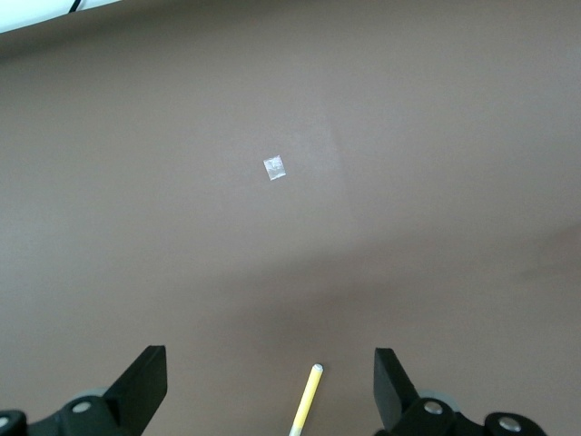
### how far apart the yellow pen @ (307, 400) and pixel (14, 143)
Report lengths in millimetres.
569

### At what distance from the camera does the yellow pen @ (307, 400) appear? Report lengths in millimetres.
514

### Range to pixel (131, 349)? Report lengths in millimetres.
526

